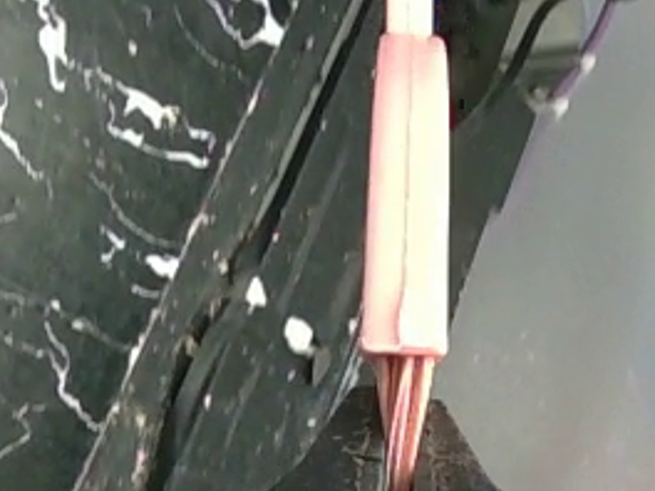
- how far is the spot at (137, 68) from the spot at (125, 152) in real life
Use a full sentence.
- The actual distance between the spot at (125, 152) and the spot at (137, 68) is close to 3.0 cm.
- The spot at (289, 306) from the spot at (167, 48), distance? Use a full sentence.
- A string stretched from the spot at (289, 306) to the spot at (167, 48) would measure 11.4 cm.
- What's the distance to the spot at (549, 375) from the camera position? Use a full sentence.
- The estimated depth of the spot at (549, 375) from the camera is 54.1 cm.
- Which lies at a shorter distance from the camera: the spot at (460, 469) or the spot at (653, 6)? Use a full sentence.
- Of the spot at (460, 469) and the spot at (653, 6), the lower depth value goes to the spot at (460, 469).
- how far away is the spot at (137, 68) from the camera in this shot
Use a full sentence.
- From where the picture was taken, the spot at (137, 68) is about 35.1 cm away.
